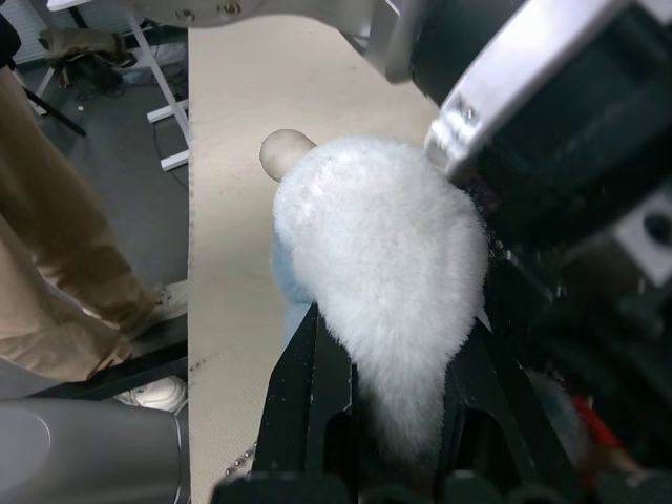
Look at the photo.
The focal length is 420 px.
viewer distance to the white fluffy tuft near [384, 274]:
64 mm
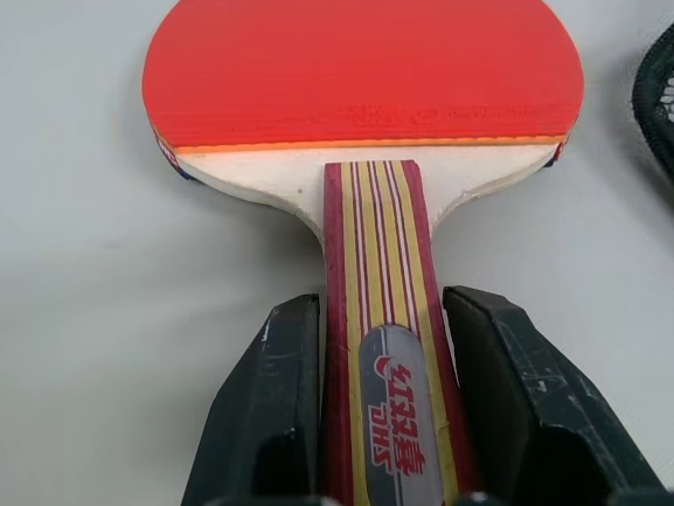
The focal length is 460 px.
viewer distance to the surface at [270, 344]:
72 mm
